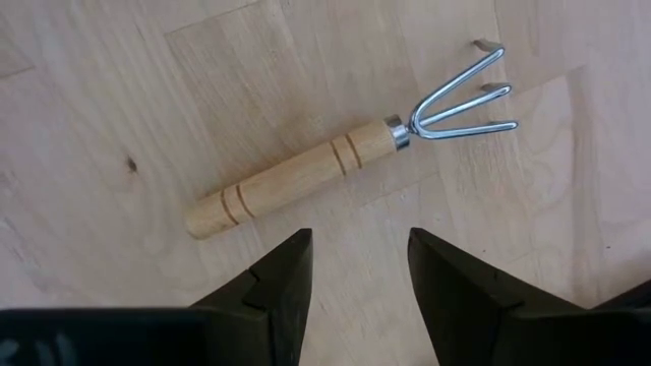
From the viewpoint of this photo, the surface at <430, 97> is 13.2 cm away.
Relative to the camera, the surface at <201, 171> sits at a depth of 14.1 cm.
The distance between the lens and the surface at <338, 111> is 14.6 cm.
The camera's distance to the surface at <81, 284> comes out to 14.2 cm.
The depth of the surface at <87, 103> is 12.6 cm.
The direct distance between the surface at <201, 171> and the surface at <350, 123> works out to 6.8 cm.
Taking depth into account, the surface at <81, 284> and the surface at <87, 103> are 7.8 cm apart.
